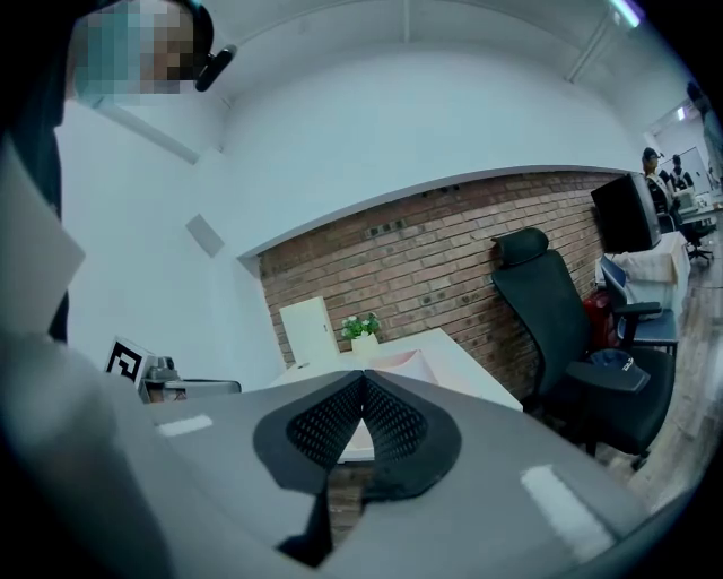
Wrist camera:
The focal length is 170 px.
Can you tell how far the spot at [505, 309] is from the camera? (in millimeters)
Estimated at 748 millimeters.

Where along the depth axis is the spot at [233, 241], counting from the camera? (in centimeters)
I'd say 82 centimeters.

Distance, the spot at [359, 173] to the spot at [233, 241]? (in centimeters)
They're about 78 centimeters apart.

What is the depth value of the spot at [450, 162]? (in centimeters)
It's about 67 centimeters away.

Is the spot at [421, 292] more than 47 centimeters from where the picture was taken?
Yes.

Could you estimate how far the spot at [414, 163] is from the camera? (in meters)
Maybe 0.69 meters.

